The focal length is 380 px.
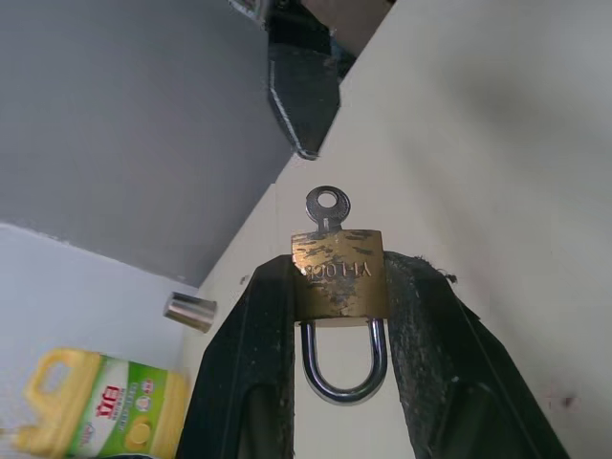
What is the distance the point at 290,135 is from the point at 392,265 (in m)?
0.059

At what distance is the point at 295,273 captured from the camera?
0.312ft

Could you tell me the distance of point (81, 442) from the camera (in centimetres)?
44.4

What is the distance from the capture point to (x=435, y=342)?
64mm

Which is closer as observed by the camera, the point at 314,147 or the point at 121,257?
the point at 314,147

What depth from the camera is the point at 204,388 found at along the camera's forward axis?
6.1 cm

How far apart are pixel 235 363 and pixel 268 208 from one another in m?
0.530

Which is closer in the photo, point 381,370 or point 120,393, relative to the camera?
point 381,370

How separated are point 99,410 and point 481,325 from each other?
1.764ft

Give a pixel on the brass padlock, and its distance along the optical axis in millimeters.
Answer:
(338, 273), 92 millimeters

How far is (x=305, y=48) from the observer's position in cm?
14.0

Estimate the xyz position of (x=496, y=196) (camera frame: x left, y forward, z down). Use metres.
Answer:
(-0.115, 0.227, -0.021)

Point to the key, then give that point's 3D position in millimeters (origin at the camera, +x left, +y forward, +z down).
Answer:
(328,207), at (-7, 111, -7)

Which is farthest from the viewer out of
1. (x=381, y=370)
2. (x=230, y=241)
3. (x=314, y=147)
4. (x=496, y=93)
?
(x=230, y=241)

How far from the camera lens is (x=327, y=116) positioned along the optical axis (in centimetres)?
13.0

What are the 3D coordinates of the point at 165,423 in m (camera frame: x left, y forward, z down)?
(0.186, 0.496, 0.256)

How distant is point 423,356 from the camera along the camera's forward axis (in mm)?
68

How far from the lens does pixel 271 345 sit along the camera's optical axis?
65mm

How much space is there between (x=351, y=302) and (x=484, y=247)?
164 millimetres
